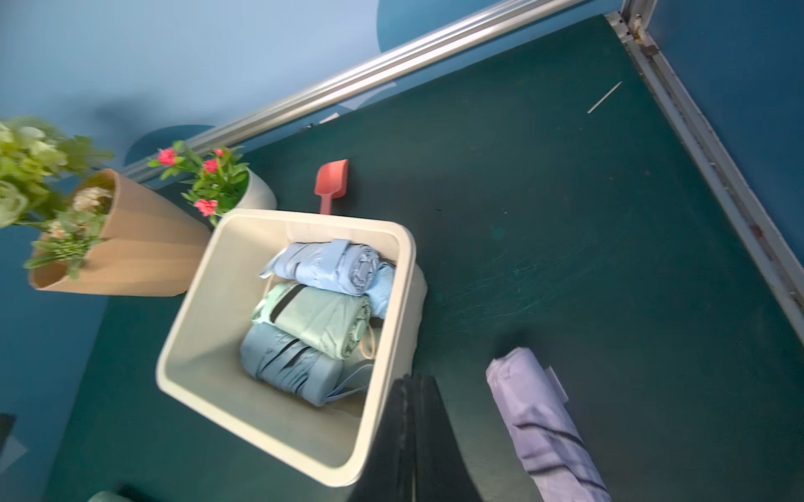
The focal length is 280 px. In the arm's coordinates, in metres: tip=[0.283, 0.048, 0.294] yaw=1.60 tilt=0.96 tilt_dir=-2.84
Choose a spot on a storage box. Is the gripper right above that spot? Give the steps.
Storage box: at (319, 440)
Going straight down, the gripper lands at: (490, 389)
Error right in the picture ≈ -0.160 m
Error up in the picture ≈ -0.044 m
Picture right, in the arm's axes = (cos(yaw), sin(yaw)) = (cos(1.60), sin(1.60)) = (-0.029, 1.000)
Picture up, in the arm's axes = (-sin(yaw), cos(yaw)) = (-1.000, -0.029)
Move = error right × picture right + error up × picture up = -0.160 × (-0.029, 1.000) + (-0.044) × (-1.000, -0.029) = (0.049, -0.159) m
New position = tip + move = (0.283, 0.048) + (0.049, -0.159) = (0.332, -0.111) m
Length of the move = √(0.049² + (-0.159)²) = 0.166 m
Lined up (within 0.02 m)? 0.166 ≥ 0.02, so no
